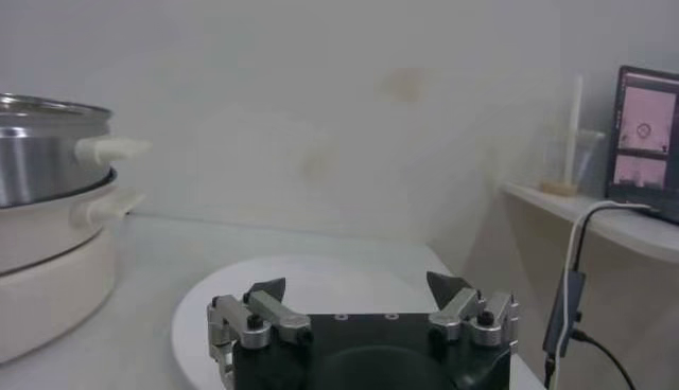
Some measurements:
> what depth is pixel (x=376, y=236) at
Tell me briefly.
From the viewpoint of this photo, pixel (x=376, y=236) is 0.758 m away.
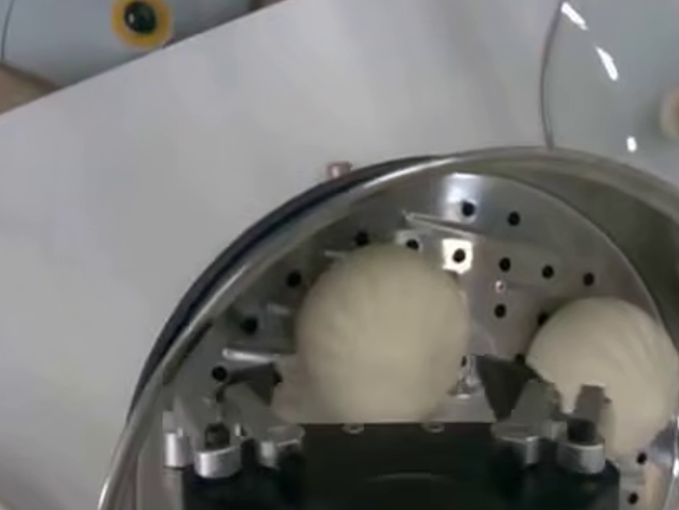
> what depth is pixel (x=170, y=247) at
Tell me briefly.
From the viewpoint of this photo, pixel (x=170, y=247) is 0.379 m away.
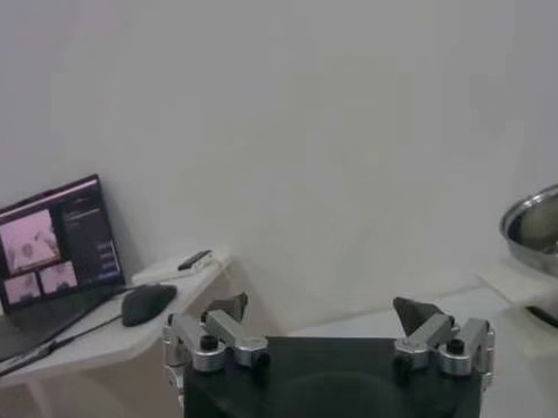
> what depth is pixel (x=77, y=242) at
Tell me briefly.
From the viewpoint of this photo, pixel (x=77, y=242) is 0.863 m away.
